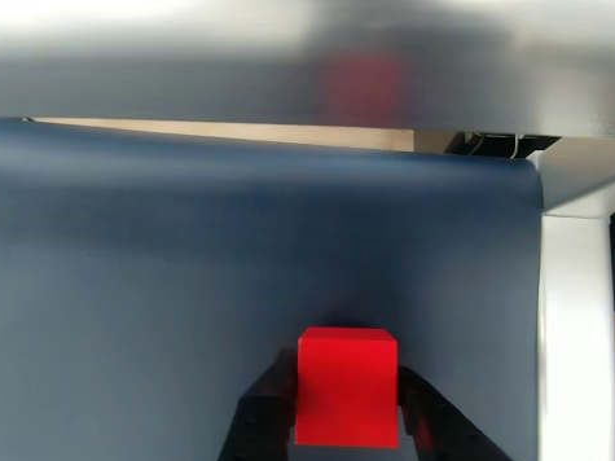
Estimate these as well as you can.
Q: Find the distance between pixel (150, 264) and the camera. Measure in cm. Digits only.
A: 16.0
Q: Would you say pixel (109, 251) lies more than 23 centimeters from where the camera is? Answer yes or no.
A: No
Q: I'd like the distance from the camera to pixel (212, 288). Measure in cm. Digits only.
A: 15.8
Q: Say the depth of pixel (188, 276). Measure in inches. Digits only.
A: 6.3
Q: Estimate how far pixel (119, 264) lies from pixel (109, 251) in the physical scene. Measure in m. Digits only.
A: 0.008
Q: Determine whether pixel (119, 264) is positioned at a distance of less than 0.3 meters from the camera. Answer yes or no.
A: Yes
